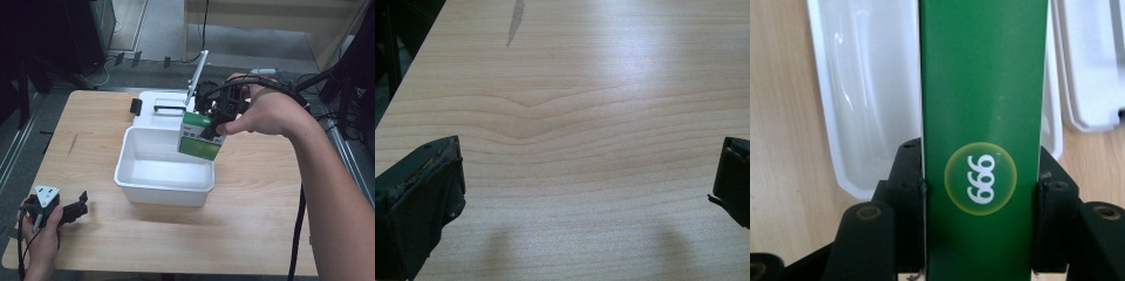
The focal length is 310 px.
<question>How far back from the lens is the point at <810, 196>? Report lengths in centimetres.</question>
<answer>35.1 centimeters</answer>
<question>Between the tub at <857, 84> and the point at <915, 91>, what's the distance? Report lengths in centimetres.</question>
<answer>6.5 centimeters</answer>
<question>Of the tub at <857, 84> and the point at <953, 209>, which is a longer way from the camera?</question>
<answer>the tub at <857, 84></answer>
